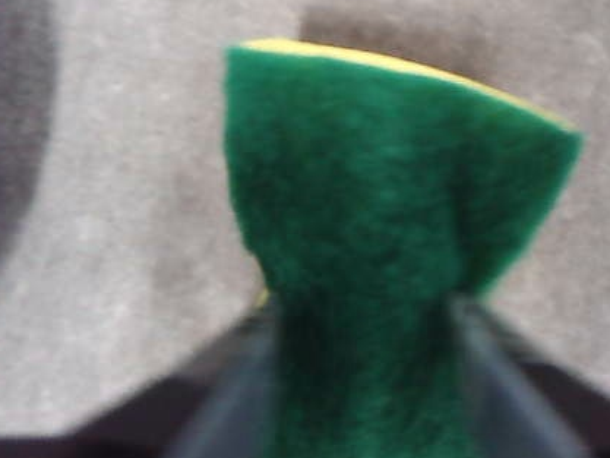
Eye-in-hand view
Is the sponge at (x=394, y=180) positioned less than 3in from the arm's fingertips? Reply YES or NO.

YES.

